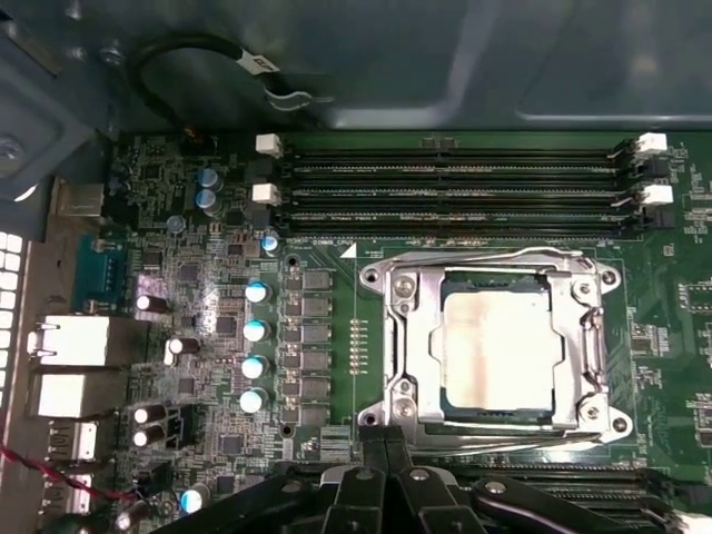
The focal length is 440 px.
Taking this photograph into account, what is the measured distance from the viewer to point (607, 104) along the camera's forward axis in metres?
0.169

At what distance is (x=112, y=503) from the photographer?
162 mm

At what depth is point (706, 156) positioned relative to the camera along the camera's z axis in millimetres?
181

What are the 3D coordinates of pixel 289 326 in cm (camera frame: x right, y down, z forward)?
(-2.5, 2.2, 17.5)

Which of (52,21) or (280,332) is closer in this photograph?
(52,21)

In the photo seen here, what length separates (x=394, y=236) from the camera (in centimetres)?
17.9

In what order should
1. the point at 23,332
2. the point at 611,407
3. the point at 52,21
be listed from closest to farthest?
the point at 52,21
the point at 23,332
the point at 611,407

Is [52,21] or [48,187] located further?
[48,187]

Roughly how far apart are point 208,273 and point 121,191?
0.168 feet

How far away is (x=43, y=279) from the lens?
153mm

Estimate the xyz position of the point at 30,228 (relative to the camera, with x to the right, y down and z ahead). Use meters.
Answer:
(-0.110, -0.015, 0.148)

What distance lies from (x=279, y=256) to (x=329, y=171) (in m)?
0.041

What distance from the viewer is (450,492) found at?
10.2 centimetres

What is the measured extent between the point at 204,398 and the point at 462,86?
0.153 metres

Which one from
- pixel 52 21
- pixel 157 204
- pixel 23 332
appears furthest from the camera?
pixel 157 204

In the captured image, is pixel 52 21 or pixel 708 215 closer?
pixel 52 21

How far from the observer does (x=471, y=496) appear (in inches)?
4.21

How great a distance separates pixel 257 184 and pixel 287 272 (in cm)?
3.7

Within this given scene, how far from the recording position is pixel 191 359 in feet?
0.572

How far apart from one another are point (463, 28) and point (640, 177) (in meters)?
0.092

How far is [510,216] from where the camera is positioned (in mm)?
178

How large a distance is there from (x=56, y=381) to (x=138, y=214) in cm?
7.3

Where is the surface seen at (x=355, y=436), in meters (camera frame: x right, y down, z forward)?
(0.001, 0.063, 0.168)
